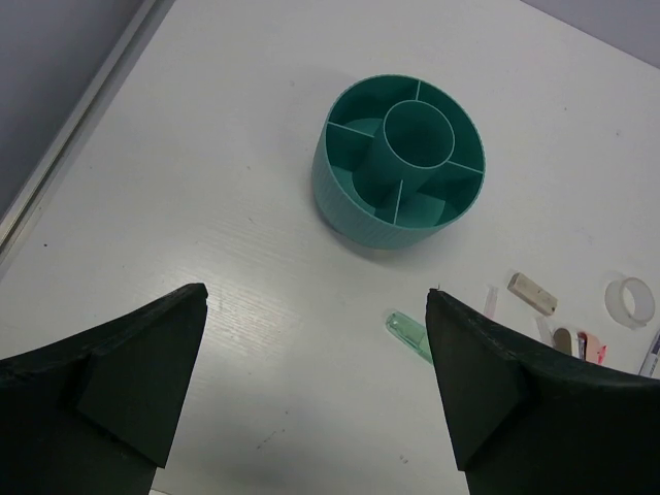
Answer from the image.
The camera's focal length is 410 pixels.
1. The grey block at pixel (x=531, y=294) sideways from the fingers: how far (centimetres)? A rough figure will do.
22 right
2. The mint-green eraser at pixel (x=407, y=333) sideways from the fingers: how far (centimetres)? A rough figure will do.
8 right
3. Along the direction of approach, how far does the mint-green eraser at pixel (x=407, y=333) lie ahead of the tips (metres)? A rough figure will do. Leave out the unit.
0.11
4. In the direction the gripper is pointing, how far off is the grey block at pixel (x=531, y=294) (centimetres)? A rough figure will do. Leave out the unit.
16
